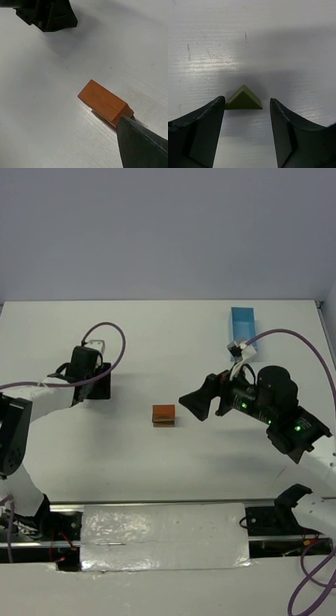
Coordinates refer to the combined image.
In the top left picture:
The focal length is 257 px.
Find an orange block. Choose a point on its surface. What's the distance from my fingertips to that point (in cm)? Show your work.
Where the fingertips would meet: pixel (42, 122), depth: about 14.9 cm
Orange block: pixel (104, 101), depth: about 31.5 cm
Forward = object depth - fingertip depth = 31.5 - 14.9 = 16.6 cm
Right of the fingertips: about 7.0 cm
Down from the fingertips: about -0.4 cm
Straight-line distance = sqrt(forward^2 + right^2 + down^2) = sqrt(16.6^2 + 7.0^2 + (-0.4)^2) = 18.0 cm
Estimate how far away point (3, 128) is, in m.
0.47
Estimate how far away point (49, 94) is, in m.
0.45
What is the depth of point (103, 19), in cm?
45.5
